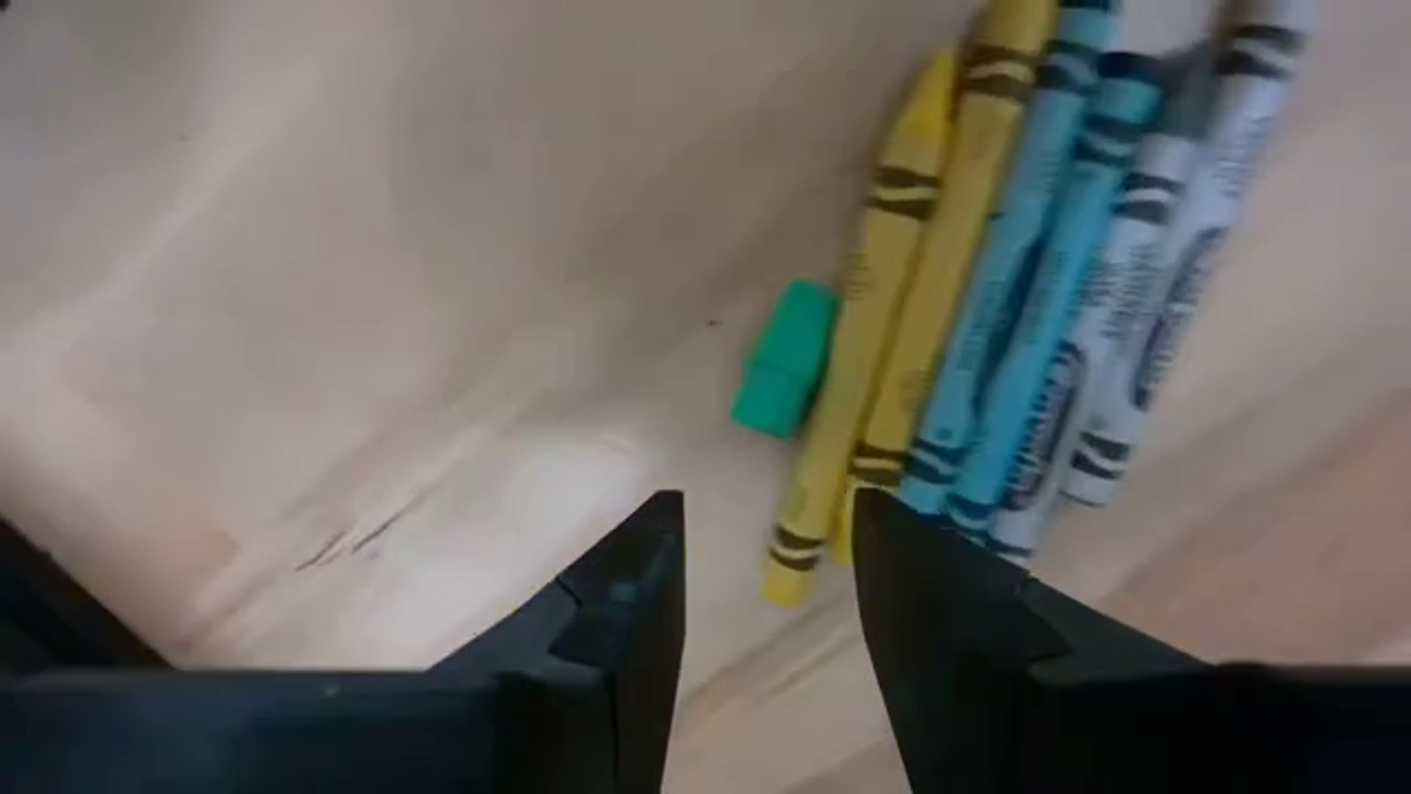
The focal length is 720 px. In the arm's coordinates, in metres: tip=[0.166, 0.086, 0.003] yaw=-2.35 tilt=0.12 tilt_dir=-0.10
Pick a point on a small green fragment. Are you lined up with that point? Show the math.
Small green fragment: at (785, 384)
Spot straight below the gripper: (775, 499)
Gap right in the image ≈ 0.002 m
Gap up in the image ≈ 0.020 m
Image right, in the arm's axes = (cos(yaw), sin(yaw)) = (cos(-2.35), sin(-2.35)) = (-0.703, -0.711)
Image up, in the arm's axes = (-sin(yaw), cos(yaw)) = (0.711, -0.703)
Move = gap right * image right + gap up * image up = 0.002 * (-0.703, -0.711) + 0.020 * (0.711, -0.703) = (0.013, -0.015) m
Goal = tip + move = (0.166, 0.086) + (0.013, -0.015) = (0.179, 0.071) m
Distance to move = sqrt(0.013^2 + (-0.015)^2) = 0.01985 m
Lined up (within 0.02 m)? 0.01985 < 0.02, so yes
